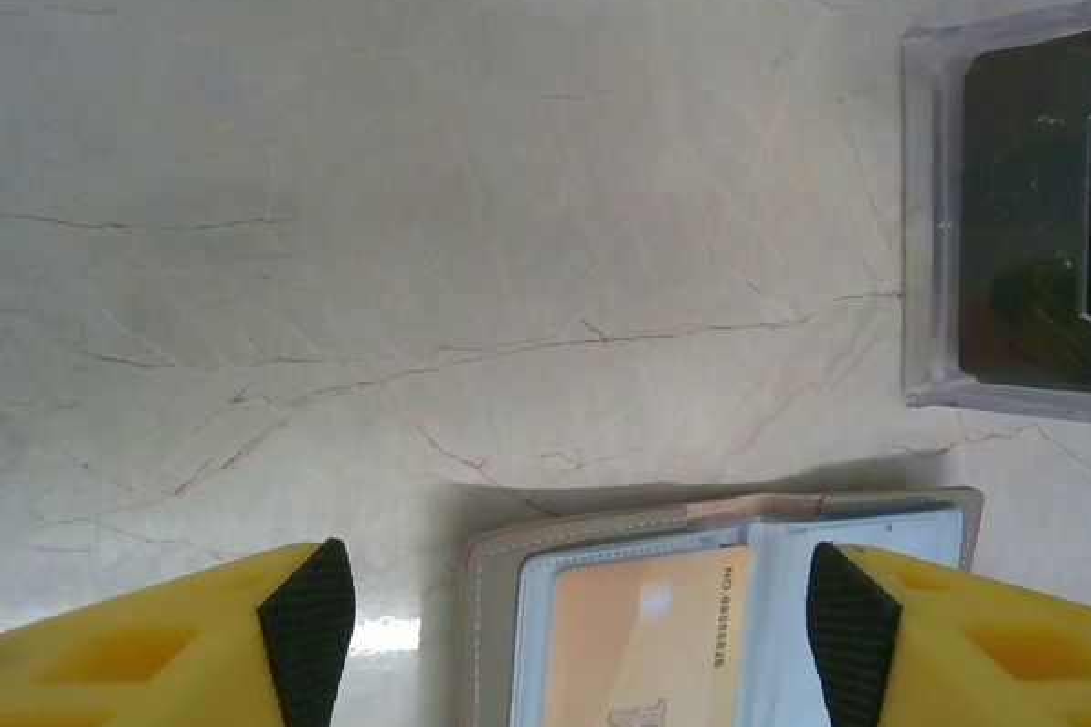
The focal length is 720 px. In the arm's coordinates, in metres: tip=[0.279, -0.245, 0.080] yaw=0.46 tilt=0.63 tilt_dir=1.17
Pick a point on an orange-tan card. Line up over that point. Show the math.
Orange-tan card: pixel (640, 656)
Spot straight below the gripper: (431, 466)
Gap right in the picture ≈ 0.044 m
Gap up in the picture ≈ -0.048 m
Picture right, in the arm's axes = (cos(yaw), sin(yaw)) = (cos(0.46), sin(0.46)) = (0.896, 0.444)
Picture up, in the arm's axes = (-sin(yaw), cos(yaw)) = (-0.444, 0.896)
Move = gap right · picture right + gap up · picture up = 0.044 · (0.896, 0.444) + (-0.048) · (-0.444, 0.896) = (0.061, -0.023) m
New position = tip + move = (0.279, -0.245) + (0.061, -0.023) = (0.340, -0.268) m
Distance to move = √(0.061² + (-0.023)²) = 0.065 m
Lined up already (within 0.02 m)? 0.065 ≥ 0.02, so no
